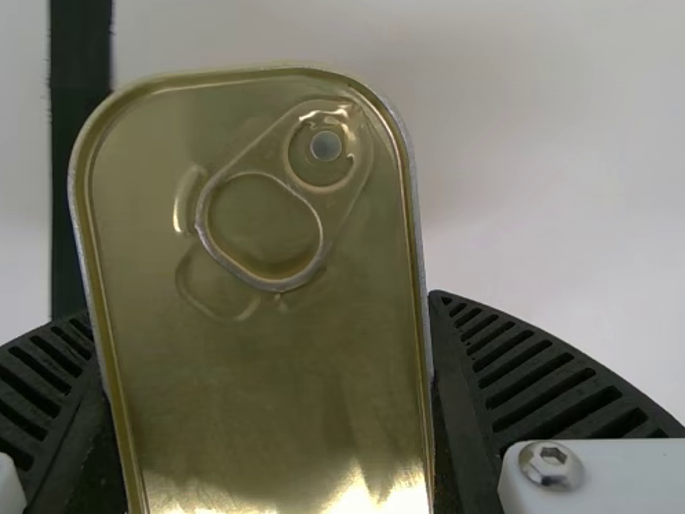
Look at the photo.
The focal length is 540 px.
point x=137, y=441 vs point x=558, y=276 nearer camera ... Point x=137, y=441
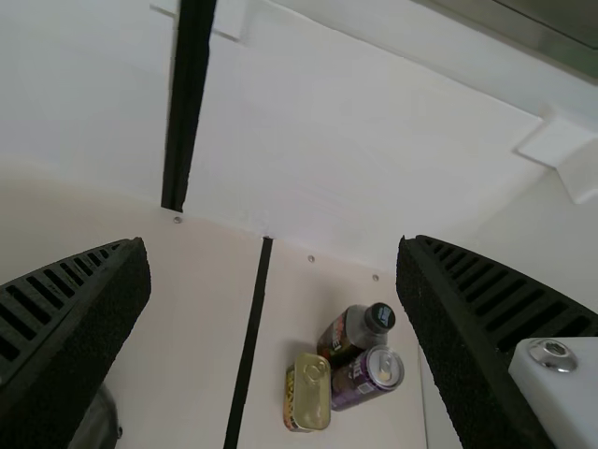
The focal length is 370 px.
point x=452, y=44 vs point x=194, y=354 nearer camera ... Point x=452, y=44
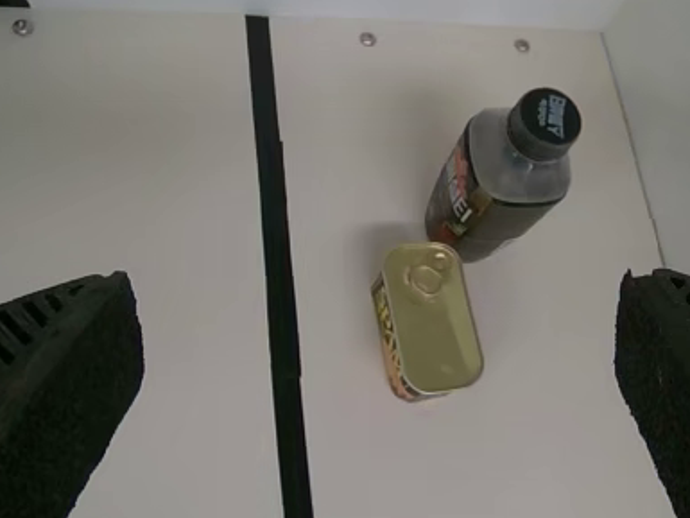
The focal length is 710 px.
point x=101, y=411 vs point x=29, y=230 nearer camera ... Point x=101, y=411
